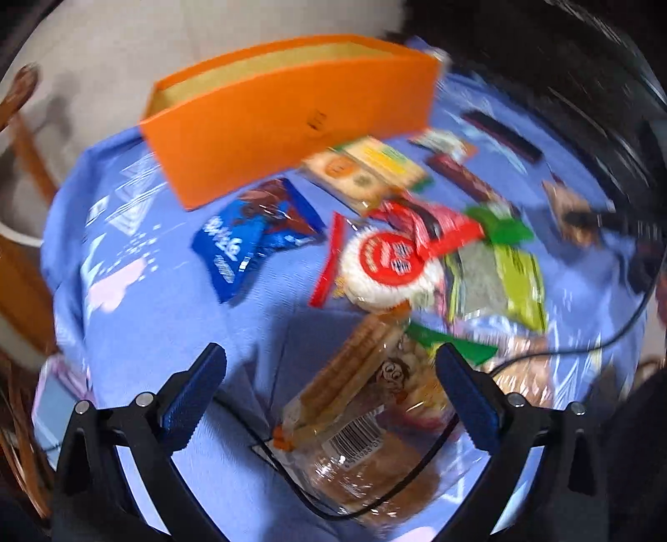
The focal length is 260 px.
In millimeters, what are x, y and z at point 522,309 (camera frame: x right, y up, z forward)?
(147, -26, 155)

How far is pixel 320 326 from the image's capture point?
181 mm

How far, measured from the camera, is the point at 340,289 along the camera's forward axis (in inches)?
7.37

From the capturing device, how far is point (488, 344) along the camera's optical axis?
0.445 feet

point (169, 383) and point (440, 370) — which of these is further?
point (440, 370)

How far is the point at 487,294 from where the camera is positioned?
16.5cm

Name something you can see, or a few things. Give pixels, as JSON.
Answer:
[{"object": "clear bread bag", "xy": [363, 421]}, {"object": "black cable", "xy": [407, 479]}]

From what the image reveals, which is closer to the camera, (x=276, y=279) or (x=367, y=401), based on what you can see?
(x=367, y=401)

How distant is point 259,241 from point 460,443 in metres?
0.205

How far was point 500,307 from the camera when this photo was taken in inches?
6.18

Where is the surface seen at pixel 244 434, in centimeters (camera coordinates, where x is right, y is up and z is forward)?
(-5.8, -10.9, 14.4)

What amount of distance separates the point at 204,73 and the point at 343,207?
316 millimetres

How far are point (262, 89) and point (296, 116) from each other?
0.047 metres

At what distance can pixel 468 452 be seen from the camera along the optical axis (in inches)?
5.06

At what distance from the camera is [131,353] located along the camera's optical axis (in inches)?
6.63

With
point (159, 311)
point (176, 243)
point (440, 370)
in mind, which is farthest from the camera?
point (176, 243)

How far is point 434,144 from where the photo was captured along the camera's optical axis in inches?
10.70

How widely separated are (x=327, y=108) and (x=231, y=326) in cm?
22.2
